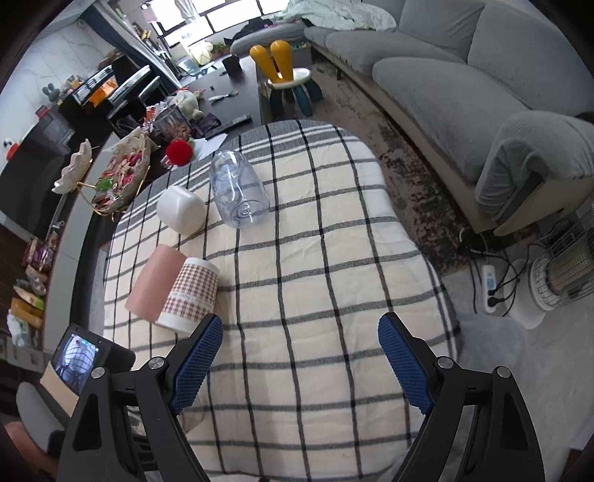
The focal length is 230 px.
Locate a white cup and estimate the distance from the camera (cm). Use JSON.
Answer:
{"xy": [181, 209], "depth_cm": 29.7}

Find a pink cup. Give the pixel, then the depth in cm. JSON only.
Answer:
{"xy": [154, 287], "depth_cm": 25.0}

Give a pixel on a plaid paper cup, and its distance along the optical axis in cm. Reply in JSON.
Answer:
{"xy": [189, 296], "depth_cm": 23.4}

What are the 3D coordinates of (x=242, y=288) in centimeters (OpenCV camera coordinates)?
(-7.4, 4.2, 28.5)

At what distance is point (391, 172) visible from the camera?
2.895 feet

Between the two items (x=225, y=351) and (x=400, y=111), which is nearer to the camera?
(x=225, y=351)

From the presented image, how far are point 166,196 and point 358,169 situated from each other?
0.293m

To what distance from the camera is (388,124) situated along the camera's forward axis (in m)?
1.012

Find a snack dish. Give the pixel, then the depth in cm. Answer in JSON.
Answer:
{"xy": [118, 174], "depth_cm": 53.4}

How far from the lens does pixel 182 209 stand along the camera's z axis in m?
0.297

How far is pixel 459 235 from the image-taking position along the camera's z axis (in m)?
0.702

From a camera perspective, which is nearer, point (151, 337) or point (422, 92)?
point (151, 337)

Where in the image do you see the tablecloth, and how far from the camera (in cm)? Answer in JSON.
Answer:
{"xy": [334, 259], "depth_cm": 27.0}

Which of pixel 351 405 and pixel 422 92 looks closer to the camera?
pixel 351 405

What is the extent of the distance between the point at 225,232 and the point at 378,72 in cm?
91.7

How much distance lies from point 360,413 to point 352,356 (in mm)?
68

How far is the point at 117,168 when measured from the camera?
555 mm

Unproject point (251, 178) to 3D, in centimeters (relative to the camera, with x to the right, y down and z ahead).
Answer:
(-6.4, -10.0, 28.2)

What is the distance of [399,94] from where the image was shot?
0.613 meters

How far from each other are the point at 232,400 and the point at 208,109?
37.94 inches

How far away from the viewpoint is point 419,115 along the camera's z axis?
0.563 m

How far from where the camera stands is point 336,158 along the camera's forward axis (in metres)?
0.330

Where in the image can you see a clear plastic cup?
(237,189)
